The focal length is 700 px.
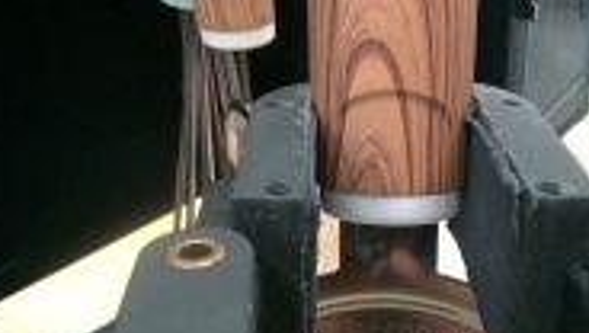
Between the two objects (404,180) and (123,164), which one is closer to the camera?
(404,180)

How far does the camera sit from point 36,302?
558 mm

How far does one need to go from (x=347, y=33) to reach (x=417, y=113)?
0.048 ft

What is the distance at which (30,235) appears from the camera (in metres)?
1.298

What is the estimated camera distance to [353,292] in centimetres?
9.4

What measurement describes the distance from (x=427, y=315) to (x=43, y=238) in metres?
1.320

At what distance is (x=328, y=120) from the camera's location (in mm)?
101

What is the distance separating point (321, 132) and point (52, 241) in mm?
1318

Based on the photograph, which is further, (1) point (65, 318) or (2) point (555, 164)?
(1) point (65, 318)

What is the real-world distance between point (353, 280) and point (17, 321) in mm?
501

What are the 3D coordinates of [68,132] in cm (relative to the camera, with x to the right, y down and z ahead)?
(-40.3, -6.2, 128.6)

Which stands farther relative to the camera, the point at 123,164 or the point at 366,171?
the point at 123,164

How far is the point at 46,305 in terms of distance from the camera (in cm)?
55.4

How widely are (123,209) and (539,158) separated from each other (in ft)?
4.588

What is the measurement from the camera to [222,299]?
0.067 m

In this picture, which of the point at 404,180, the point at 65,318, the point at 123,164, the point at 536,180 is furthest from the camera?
the point at 123,164

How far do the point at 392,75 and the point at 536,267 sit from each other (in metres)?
0.032

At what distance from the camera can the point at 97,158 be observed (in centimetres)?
134.7

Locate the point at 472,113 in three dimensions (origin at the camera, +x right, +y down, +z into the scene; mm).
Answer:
(27, -8, 103)

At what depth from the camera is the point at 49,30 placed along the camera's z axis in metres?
1.200

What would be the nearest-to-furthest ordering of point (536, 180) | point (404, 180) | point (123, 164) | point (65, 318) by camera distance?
point (536, 180)
point (404, 180)
point (65, 318)
point (123, 164)

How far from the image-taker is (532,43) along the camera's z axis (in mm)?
1674

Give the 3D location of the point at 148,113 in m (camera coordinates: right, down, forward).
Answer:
(-0.284, -0.106, 1.401)
